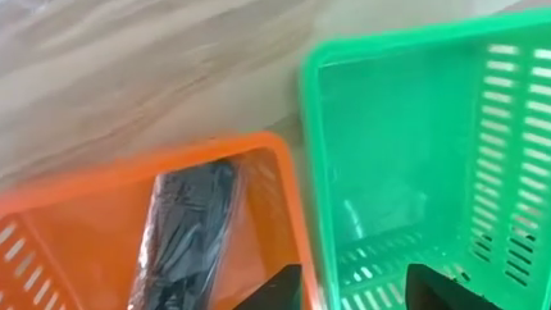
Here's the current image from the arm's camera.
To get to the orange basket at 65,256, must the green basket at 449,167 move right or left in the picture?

Left

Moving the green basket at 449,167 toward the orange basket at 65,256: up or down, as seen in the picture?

Down

